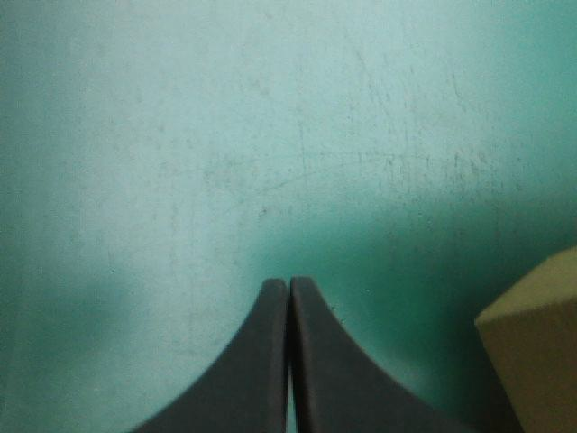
- the spot at pixel 386,109 or the spot at pixel 182,96 farther away: spot at pixel 386,109
- the spot at pixel 151,80 observed depth (cm): 26.1
- closest to lens, the spot at pixel 191,366 or the spot at pixel 308,256: spot at pixel 191,366
- the spot at pixel 263,152-the spot at pixel 439,299 closer to camera: spot at pixel 263,152
- measured distance the spot at pixel 151,80 to the spot at pixel 263,152 (cm): 8.1
- measured distance the spot at pixel 182,96 to the spot at pixel 191,366 (cm): 15.7
